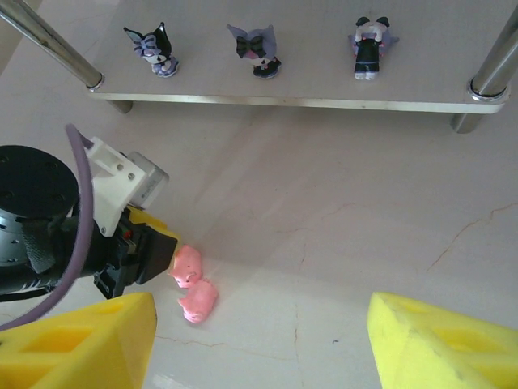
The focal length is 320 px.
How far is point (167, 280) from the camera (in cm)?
38.2
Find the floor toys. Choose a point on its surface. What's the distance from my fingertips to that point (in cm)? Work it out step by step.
Where the fingertips would meet: at (262, 308), depth: about 9.4 cm
Floor toys: at (188, 265), depth: about 36.3 cm
Ahead = object depth - fingertip depth = 36.3 - 9.4 = 26.9 cm
Right of the fingertips: about -8.0 cm
Down from the fingertips: about 4.7 cm
Total distance = sqrt(ahead^2 + right^2 + down^2) = sqrt(26.9^2 + (-8.0)^2 + 4.7^2) = 28.5 cm
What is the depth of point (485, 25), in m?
0.301
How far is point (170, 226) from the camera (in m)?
0.405
